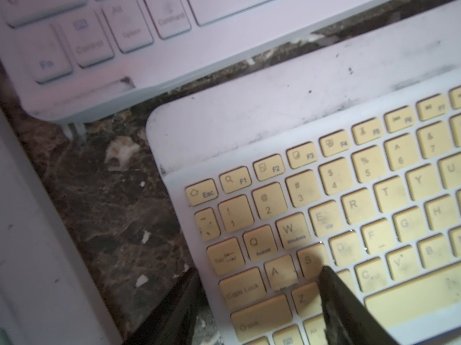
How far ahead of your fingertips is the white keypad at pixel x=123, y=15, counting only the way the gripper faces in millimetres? About 37 mm
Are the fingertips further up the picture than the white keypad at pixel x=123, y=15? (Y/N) N
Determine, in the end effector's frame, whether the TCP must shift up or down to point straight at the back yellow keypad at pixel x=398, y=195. Up
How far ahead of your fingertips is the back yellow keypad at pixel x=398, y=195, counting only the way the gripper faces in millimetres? About 14 mm
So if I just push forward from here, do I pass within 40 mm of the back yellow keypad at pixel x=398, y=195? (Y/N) N
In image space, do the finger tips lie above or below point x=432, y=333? Above
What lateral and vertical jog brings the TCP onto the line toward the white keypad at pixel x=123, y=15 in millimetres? Left by 56 mm, then up by 105 mm
